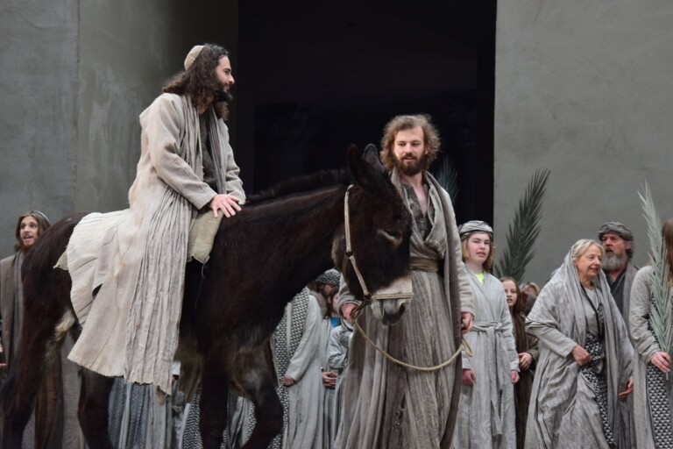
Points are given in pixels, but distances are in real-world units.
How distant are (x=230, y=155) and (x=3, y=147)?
18.3ft

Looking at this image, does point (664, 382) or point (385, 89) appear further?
point (385, 89)

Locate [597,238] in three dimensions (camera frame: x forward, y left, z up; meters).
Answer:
(12.33, -2.59, -0.14)

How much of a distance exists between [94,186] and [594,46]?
17.6 feet

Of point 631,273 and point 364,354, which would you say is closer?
point 364,354

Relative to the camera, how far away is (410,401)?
24.4 feet

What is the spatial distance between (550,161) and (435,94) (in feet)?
43.7

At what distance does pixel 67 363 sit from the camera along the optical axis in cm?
1116

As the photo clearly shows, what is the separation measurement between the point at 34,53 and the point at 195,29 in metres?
3.13

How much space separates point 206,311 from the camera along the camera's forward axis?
7305 millimetres

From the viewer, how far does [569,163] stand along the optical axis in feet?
41.1

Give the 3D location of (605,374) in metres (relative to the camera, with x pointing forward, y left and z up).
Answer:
(10.30, -2.23, -1.24)

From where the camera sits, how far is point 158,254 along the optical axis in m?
7.36

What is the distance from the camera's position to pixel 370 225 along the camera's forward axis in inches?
275

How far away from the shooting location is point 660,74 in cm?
1234

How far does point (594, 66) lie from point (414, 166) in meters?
5.46

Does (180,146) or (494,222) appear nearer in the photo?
(180,146)

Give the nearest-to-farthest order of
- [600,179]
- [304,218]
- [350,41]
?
[304,218], [600,179], [350,41]

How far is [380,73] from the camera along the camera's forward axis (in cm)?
2450

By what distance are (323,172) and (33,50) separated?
6456 millimetres

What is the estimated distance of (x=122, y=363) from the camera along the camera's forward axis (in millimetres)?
7477

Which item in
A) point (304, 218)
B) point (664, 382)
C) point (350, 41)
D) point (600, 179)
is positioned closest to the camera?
point (304, 218)

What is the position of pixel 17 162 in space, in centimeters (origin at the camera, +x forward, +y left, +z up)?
(1288, 331, 64)
